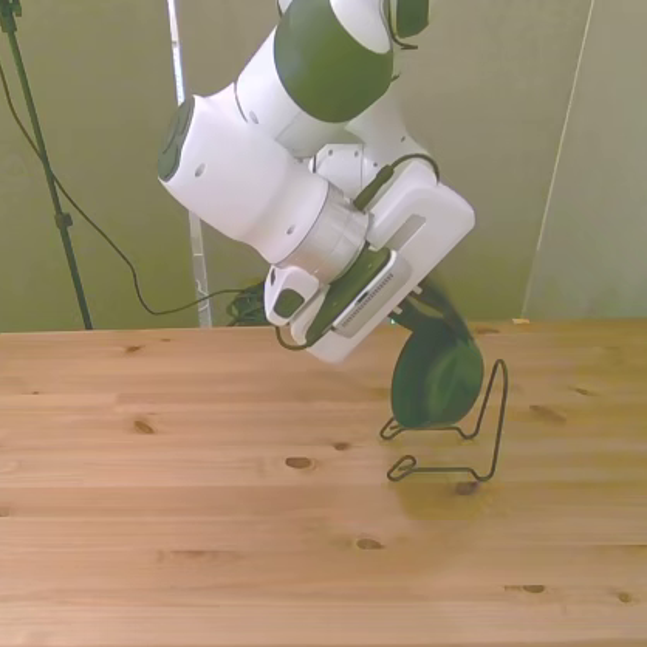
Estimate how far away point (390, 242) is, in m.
0.536
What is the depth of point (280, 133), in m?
0.509
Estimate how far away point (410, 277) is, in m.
0.556
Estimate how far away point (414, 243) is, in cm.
53.5
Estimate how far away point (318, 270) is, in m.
0.521
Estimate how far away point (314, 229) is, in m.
0.499
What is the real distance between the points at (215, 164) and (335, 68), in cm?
11.1
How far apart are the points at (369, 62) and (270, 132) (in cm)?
9.7
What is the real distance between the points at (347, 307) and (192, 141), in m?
0.208
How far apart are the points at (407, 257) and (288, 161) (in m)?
0.137
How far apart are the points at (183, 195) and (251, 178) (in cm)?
5.7
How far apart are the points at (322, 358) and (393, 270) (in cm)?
11.5
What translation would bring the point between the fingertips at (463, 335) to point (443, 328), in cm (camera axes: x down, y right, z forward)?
-0.5, -2.6, -2.0
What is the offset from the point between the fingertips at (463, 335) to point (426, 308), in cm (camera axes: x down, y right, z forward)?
-2.3, -4.7, -3.5
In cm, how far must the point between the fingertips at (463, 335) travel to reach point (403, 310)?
8.0
